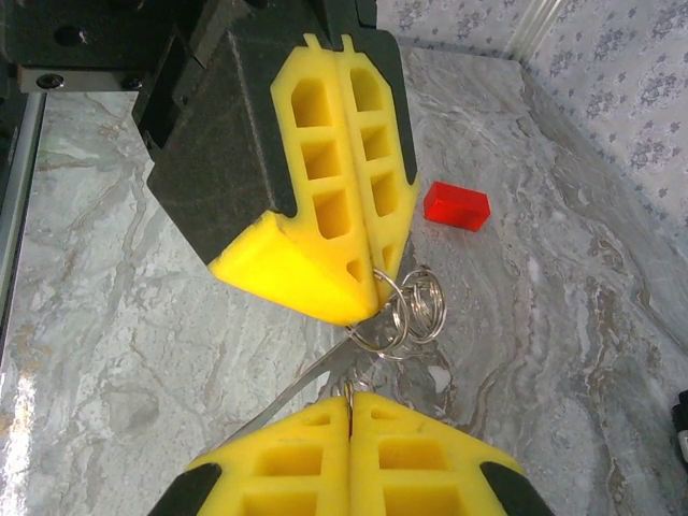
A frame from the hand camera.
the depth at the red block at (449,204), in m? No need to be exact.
0.42 meters
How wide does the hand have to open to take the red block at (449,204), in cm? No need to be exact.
4 centimeters
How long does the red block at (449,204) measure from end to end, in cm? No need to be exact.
6 centimeters
